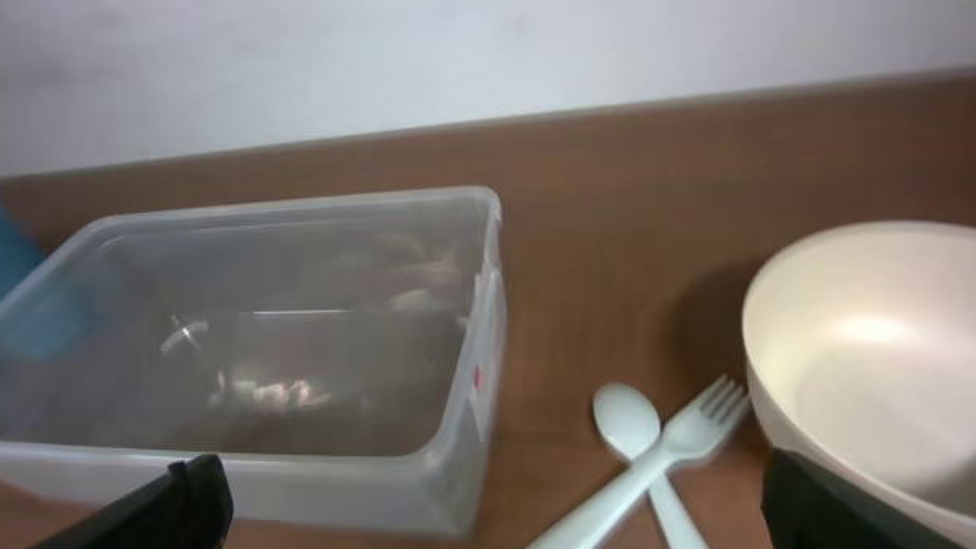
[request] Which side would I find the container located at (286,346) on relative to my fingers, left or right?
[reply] left
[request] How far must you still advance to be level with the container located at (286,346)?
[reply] 0.274 meters
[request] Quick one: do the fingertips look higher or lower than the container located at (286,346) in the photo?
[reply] lower
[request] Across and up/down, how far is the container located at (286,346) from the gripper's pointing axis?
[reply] 0.151 meters to the left / 0.134 meters down
